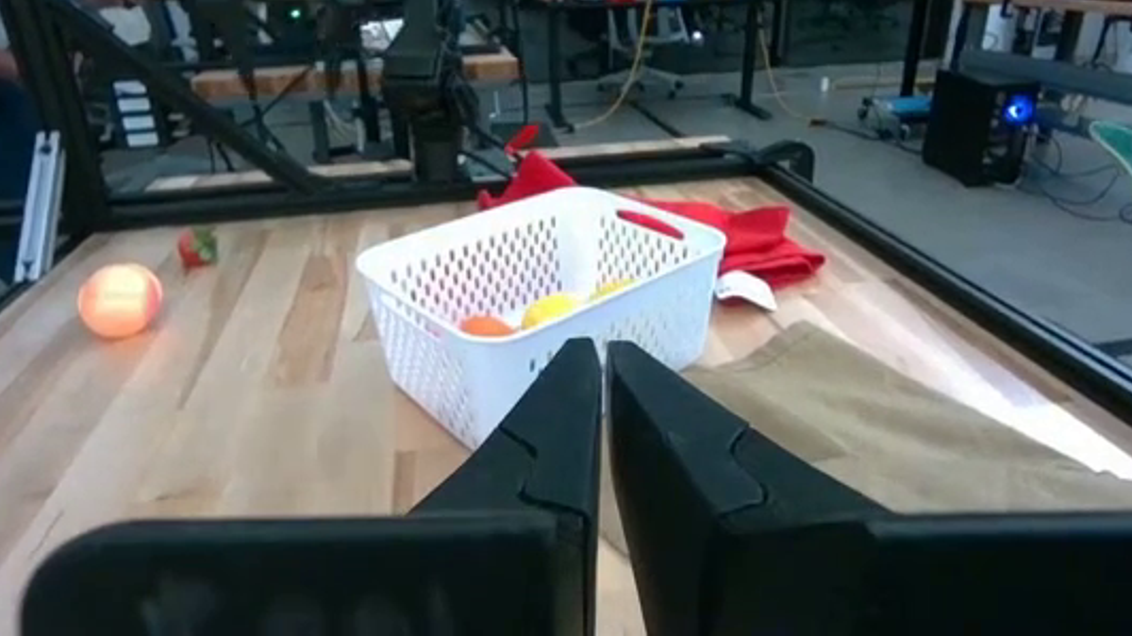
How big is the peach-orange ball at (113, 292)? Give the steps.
Real size ≈ 5.3 cm
Edges: (94, 273), (146, 326)
Apparent size = √((146 − 94)² + (326 − 273)²) = 74 px
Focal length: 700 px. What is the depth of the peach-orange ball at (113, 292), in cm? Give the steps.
Depth = focal length × real size ÷ apparent size = 700 × 5.3 ÷ 74 = 50.1 cm
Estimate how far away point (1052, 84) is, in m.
3.004
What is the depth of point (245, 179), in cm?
79.9
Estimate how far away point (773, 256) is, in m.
0.570
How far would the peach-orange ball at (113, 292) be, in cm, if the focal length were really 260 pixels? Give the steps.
Depth = focal length × real size ÷ apparent size = 260 × 5.3 ÷ 74 = 18.6 cm
